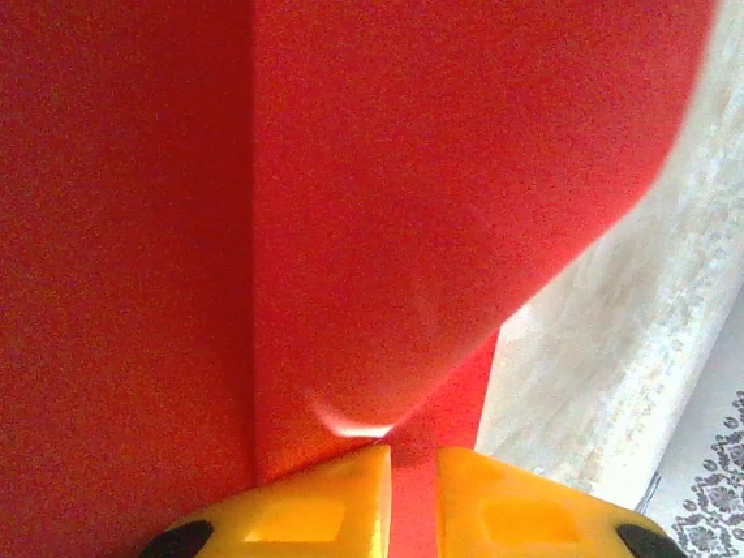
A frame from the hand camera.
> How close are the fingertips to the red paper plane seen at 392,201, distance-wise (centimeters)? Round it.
5
